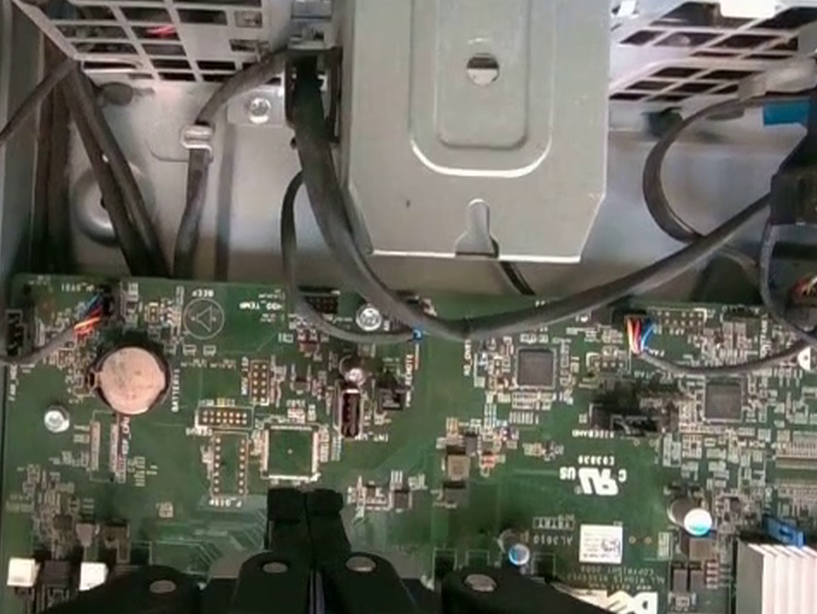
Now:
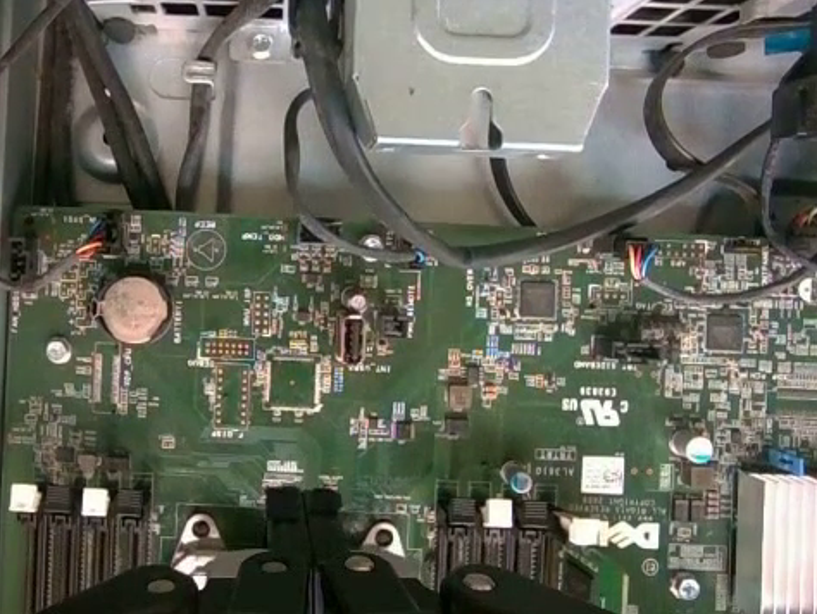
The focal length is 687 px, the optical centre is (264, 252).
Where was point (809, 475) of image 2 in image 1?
[808, 546]
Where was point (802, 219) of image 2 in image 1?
[801, 288]
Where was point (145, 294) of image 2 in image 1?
[142, 364]
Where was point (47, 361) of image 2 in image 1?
[45, 429]
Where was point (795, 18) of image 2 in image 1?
[794, 93]
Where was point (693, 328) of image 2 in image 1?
[692, 396]
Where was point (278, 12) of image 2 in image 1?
[276, 82]
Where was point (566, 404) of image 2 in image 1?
[564, 473]
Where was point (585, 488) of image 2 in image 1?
[583, 557]
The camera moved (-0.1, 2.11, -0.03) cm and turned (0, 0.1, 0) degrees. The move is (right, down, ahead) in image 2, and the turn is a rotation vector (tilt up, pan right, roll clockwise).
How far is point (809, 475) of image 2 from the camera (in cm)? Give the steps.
Same point in image 1: (808, 546)
Lens distortion: too large to triangulate
Depth ≈ 20.2 cm
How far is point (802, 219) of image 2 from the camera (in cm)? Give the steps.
Same point in image 1: (801, 288)
Lens distortion: too large to triangulate
Depth ≈ 20.5 cm
